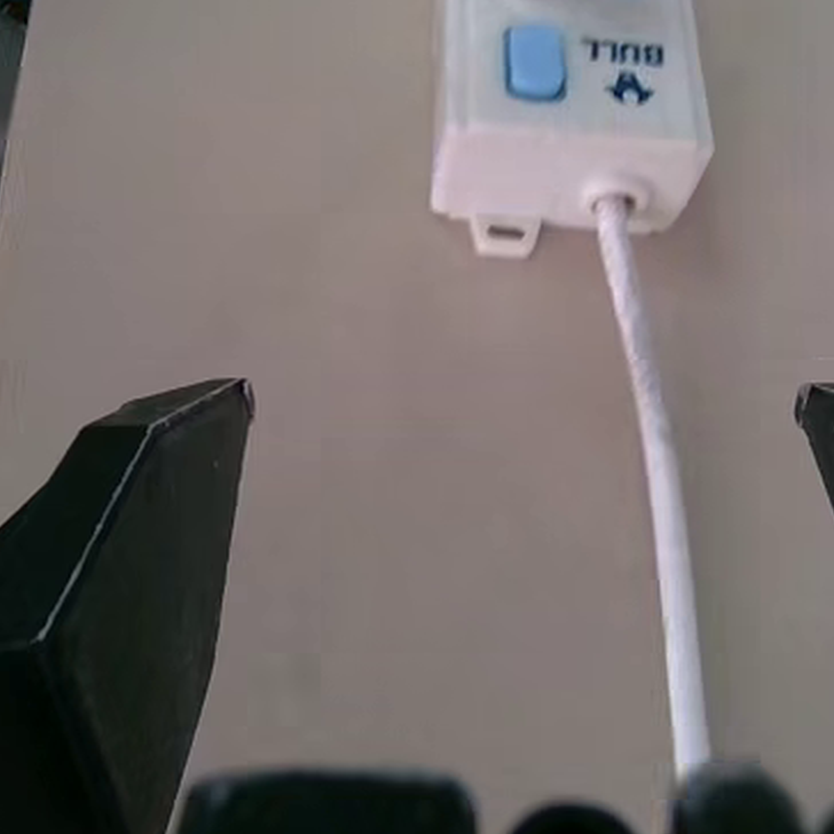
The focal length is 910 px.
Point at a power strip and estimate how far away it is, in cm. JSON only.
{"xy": [571, 95], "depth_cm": 19.6}
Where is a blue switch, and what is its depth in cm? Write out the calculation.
Position in the image: (530, 46)
Edge pixels: (505, 61), (564, 61)
Span in the image = 564 - 505 = 59 px
Actual span ≈ 1.3 cm
Distance from the camera = focal length · actual span / span in the image = 910 · 1.3 / 59 = 20.1 cm
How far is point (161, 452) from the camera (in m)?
0.074
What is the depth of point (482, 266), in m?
0.227
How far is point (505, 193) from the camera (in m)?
0.203
